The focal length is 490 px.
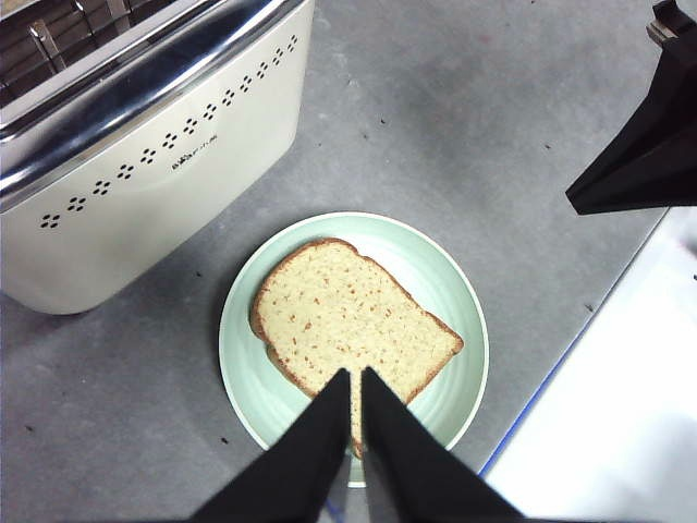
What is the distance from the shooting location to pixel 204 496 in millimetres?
335

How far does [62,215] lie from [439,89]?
37.0 cm

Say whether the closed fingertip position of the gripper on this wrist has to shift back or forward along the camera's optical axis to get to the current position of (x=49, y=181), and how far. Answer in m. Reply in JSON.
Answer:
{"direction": "forward", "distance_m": 0.086}

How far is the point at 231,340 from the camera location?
0.36m

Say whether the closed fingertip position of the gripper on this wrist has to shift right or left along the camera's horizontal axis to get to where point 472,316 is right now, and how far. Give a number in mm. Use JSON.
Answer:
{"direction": "right", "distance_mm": 92}

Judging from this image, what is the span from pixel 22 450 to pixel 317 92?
1.185ft

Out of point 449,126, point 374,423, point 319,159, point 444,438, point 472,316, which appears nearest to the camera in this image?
point 374,423

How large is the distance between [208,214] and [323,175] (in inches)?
4.36

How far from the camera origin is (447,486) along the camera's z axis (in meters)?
0.07

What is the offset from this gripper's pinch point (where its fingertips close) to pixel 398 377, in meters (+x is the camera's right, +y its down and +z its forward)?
(0.028, 0.051, 0.221)

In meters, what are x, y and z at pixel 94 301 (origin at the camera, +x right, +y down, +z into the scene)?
(-0.176, 0.026, 0.334)

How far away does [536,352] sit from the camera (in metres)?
0.42

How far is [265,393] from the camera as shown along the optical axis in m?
0.36

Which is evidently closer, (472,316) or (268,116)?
(268,116)

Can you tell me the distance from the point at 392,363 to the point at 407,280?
0.09 meters

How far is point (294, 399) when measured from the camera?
1.199 ft

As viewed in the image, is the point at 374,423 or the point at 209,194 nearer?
the point at 374,423

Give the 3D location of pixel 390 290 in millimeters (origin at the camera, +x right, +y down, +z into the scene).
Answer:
(25, 21, 367)

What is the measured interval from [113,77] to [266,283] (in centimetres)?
16.7

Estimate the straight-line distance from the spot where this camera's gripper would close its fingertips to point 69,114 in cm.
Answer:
17.5

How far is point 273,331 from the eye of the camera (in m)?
0.34

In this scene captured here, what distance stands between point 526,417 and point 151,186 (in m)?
0.32

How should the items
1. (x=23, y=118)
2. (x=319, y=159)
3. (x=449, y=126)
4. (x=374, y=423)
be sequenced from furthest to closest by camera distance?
(x=449, y=126)
(x=319, y=159)
(x=23, y=118)
(x=374, y=423)

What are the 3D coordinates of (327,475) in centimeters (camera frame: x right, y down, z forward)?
(-0.5, 3.6, 8.5)

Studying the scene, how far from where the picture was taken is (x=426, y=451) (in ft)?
0.27

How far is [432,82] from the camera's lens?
0.49 meters

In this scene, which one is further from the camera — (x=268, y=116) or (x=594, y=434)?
(x=594, y=434)
